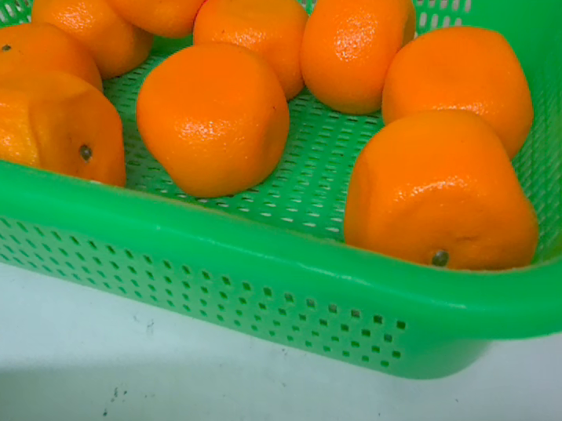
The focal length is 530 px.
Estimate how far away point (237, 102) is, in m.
0.257
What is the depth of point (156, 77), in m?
0.265
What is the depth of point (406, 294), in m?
0.124
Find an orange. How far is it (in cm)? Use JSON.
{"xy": [438, 205], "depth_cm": 18.5}
